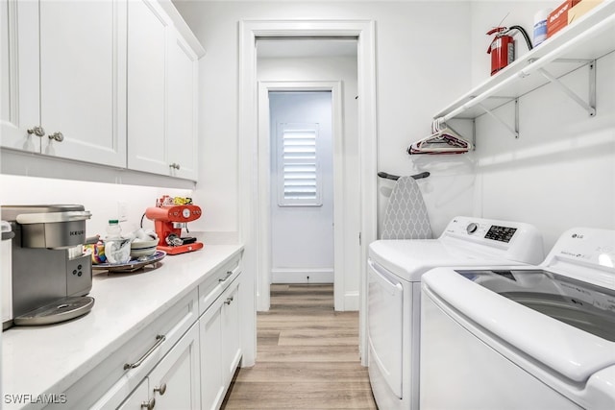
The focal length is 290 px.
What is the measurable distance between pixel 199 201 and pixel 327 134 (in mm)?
2225

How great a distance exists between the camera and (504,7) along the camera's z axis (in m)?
1.71

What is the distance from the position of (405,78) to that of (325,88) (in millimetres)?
1206

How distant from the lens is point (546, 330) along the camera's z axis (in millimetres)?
632

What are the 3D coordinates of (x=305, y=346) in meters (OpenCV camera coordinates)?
(-0.02, 1.12, 2.29)

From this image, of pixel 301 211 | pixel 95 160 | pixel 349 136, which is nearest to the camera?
pixel 95 160

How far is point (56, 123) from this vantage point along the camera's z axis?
0.91 m

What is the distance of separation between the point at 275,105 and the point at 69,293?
3.36 meters

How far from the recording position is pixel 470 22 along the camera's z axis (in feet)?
6.63

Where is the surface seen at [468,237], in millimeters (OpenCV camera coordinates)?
(901, 183, 1615)

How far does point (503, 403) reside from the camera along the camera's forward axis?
0.65m

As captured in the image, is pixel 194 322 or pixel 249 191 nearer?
pixel 194 322

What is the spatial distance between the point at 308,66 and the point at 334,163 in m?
1.09

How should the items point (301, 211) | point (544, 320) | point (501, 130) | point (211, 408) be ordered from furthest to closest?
point (301, 211) → point (501, 130) → point (211, 408) → point (544, 320)

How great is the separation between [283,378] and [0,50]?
202 centimetres

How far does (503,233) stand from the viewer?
1402mm

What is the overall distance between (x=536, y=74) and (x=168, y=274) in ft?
6.08

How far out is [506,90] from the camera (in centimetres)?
150

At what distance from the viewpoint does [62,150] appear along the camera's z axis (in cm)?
93

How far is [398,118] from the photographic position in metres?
2.03

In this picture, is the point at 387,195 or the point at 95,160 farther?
the point at 387,195

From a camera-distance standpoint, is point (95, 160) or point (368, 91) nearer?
point (95, 160)

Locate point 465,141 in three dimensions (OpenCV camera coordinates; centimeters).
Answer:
(103, -41, 187)
